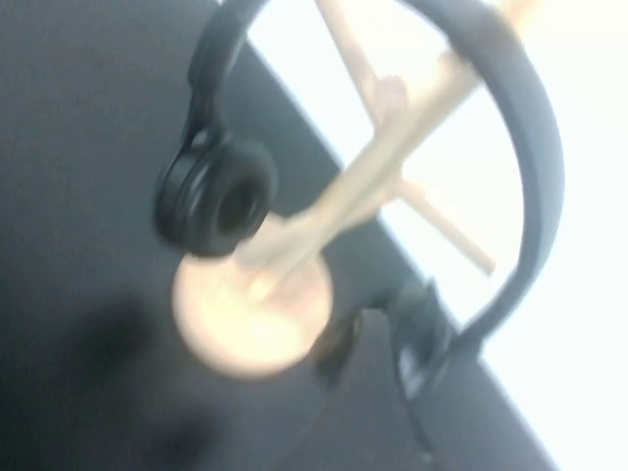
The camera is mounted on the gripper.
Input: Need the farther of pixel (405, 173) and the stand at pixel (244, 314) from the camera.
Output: Farther: the stand at pixel (244, 314)
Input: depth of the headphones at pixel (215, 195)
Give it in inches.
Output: That's 12.7 in.
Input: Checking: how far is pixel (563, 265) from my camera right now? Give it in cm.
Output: Depth: 48.8 cm.
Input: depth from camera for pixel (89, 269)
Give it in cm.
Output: The camera is 39.7 cm from pixel (89, 269).
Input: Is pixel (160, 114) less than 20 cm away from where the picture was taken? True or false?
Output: False
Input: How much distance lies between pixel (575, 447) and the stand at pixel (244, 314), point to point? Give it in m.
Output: About 0.336 m.
